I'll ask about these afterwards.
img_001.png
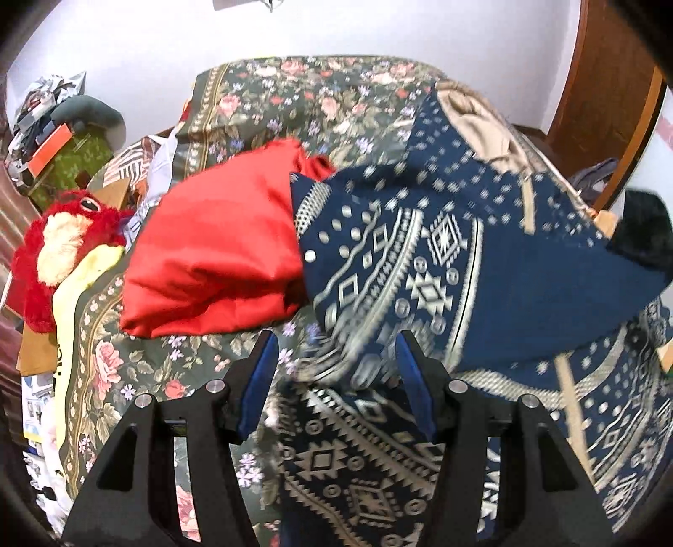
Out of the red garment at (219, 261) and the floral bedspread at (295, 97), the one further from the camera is the floral bedspread.
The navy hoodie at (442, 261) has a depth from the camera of 20.3 cm.
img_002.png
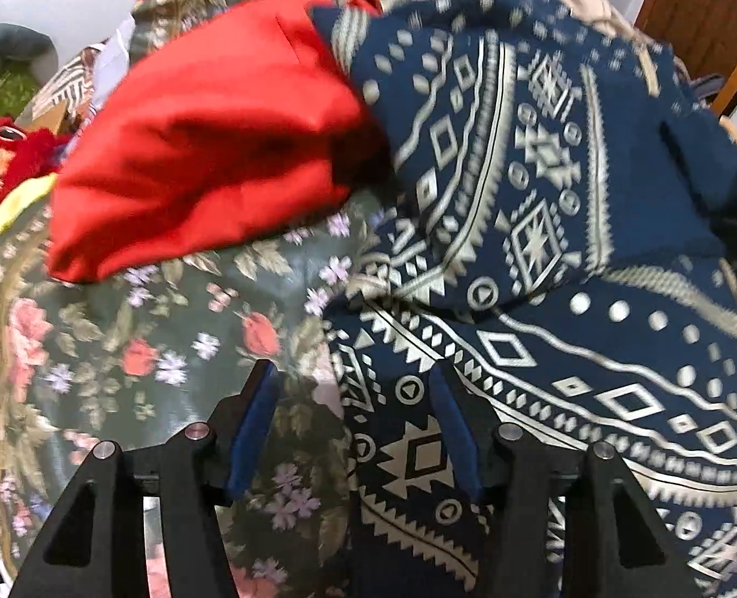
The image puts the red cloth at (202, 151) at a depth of 13.0 cm.
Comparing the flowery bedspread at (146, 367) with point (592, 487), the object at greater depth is the flowery bedspread at (146, 367).
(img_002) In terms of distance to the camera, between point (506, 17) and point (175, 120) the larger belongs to point (506, 17).
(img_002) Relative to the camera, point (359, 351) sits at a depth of 13.5 cm.
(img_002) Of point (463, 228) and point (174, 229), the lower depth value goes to point (463, 228).
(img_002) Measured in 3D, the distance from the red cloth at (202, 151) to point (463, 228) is 12.3 cm.
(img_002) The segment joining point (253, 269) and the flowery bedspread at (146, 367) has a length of 7.1 cm.
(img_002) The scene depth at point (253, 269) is 15.7 cm.
